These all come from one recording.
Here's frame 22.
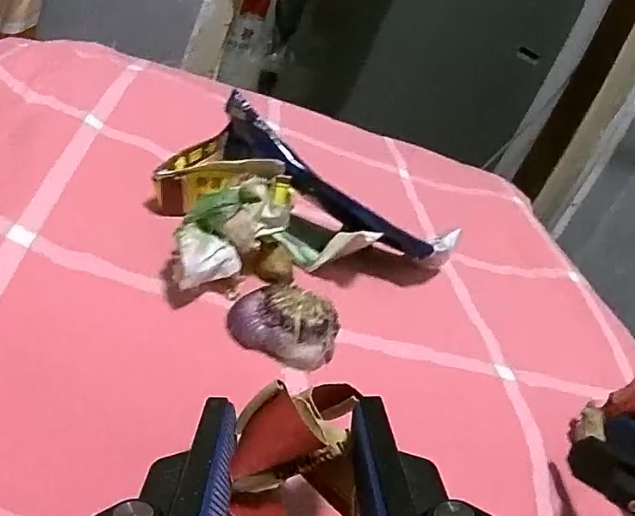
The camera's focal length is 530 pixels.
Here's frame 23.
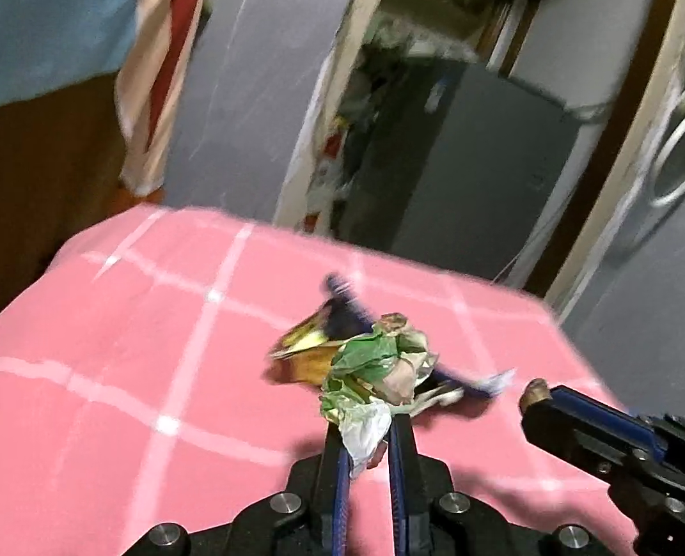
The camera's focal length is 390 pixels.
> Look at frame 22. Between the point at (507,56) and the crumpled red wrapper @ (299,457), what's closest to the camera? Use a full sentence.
Of the point at (507,56) and the crumpled red wrapper @ (299,457), the one in front from the camera's view is the crumpled red wrapper @ (299,457).
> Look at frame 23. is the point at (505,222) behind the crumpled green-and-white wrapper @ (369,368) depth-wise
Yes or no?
Yes
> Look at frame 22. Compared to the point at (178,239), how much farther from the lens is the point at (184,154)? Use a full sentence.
The front-to-back separation from the point at (178,239) back to the point at (184,154) is 5.9cm.
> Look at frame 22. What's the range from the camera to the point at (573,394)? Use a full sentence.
In camera coordinates, the point at (573,394) has a depth of 24.2cm.
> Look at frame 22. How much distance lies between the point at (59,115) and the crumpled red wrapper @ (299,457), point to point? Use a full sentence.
The distance from the point at (59,115) to the crumpled red wrapper @ (299,457) is 21.1cm.
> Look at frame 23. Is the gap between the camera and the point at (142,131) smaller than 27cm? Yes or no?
No
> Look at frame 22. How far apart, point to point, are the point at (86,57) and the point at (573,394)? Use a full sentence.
From the point at (86,57) to the point at (573,394) it is 35.8cm.
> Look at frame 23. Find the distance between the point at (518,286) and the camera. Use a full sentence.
In camera coordinates, the point at (518,286) has a depth of 112.3cm.
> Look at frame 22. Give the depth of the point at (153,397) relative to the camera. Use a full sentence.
Measured from the camera, the point at (153,397) is 14.9cm away.
